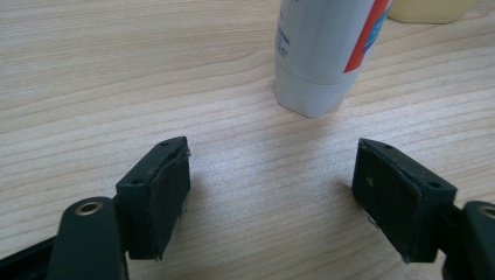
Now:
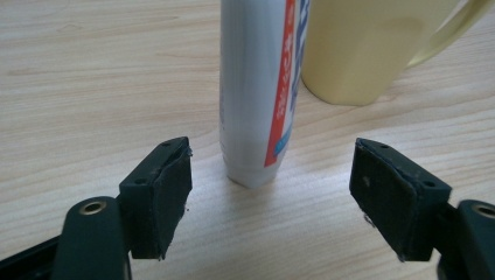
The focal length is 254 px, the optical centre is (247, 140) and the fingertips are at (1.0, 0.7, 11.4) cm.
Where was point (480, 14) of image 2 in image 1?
out of view
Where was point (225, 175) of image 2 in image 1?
[276, 102]
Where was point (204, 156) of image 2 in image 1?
[244, 82]
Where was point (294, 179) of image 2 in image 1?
[364, 108]
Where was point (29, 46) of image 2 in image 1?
out of view
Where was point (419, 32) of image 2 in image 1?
out of view
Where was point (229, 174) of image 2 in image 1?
[281, 100]
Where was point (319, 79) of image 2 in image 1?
out of view
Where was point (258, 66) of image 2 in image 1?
out of view
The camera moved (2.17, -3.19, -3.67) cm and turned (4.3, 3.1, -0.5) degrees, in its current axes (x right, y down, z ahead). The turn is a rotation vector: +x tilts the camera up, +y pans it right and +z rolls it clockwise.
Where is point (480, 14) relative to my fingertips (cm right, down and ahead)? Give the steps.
In image 1: out of view, so can't triangulate
Depth ~ 16.6 cm
Right of the camera = (x - centre x) * depth / focal length = (480 - 247) * 16.6 / 254 = 15.2 cm
Down from the camera = (y - centre y) * depth / focal length = (14 - 140) * 16.6 / 254 = -8.2 cm
Offset = (right, down, depth) - fingertips = (15.2, -8.2, 16.6) - (1.0, 0.7, 11.4) = (14.2, -8.9, 5.2) cm
Between the fingers? no
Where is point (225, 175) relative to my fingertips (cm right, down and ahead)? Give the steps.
In image 1: (276, 102)
Lens distortion: small
Corrected for the turn = (276, 102) rotated by (-4.3, -3.1, 0.5) degrees = (262, 122)
Parallax in y = 122 - 175 = -53 px
Pixels from centre = 122 - 140 = -18 px
Depth = (focal length * move down - pixels from centre * move ahead) / parallax = (254 * (-3.19) - (-18) * (-3.67)) / (-53) = (-810.26 - 66.06) / (-53) = -876.32 / (-53) = 16.5 cm
Right of the camera = (x - centre x) * depth / focal length = (225 - 247) * 16.5 / 254 = -1.4 cm
Down from the camera = (y - centre y) * depth / focal length = (175 - 140) * 16.5 / 254 = 2.3 cm
Offset = (right, down, depth) - fingertips = (-1.4, 2.3, 16.5) - (1.0, 0.7, 11.4) = (-2.4, 1.6, 5.1) cm
Between the fingers? no
